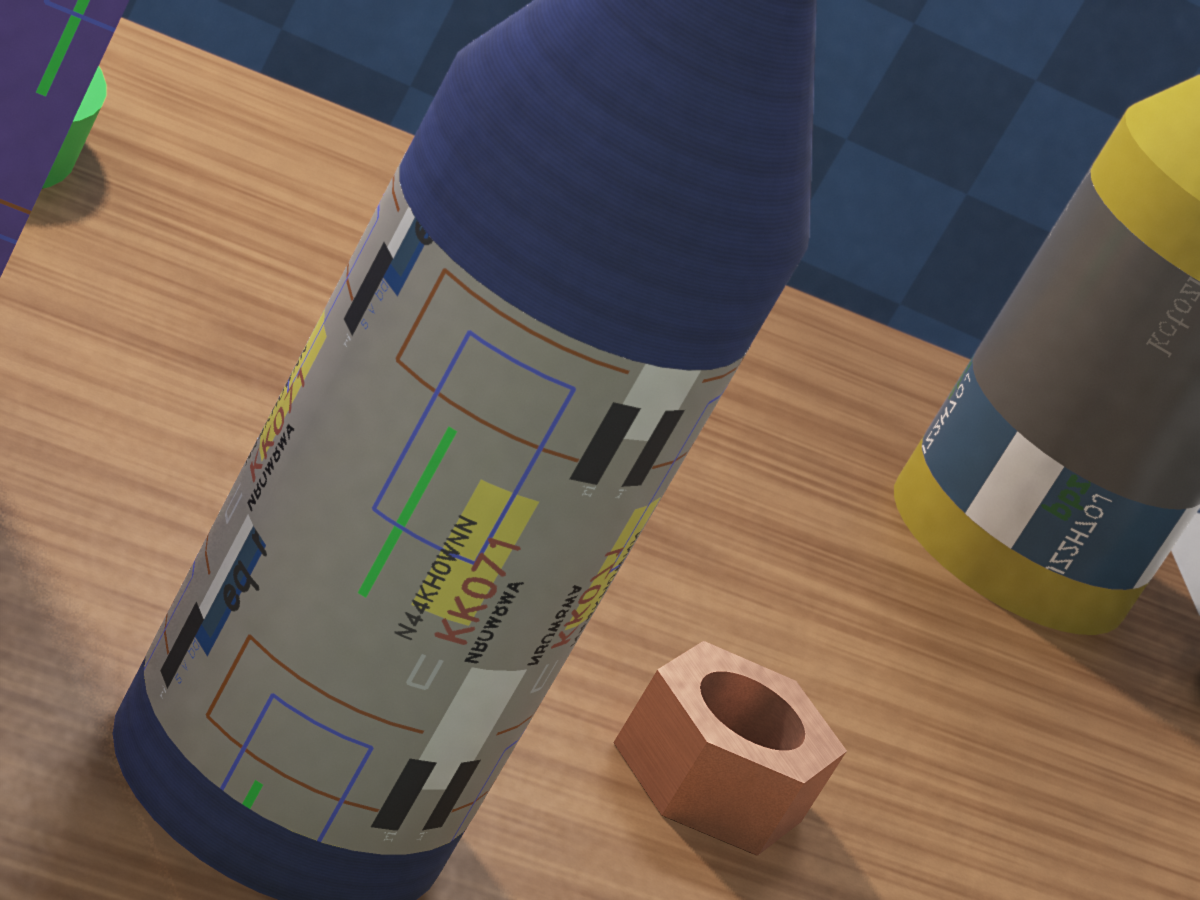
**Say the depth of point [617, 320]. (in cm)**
56.3 cm

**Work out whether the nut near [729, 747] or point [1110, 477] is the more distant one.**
point [1110, 477]

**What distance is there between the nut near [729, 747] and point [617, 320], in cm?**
15.8 cm

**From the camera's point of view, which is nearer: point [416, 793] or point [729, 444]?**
point [416, 793]

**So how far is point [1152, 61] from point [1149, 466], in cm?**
40.9 cm

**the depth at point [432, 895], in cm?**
64.3 cm

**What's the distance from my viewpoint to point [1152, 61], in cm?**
121.7 cm

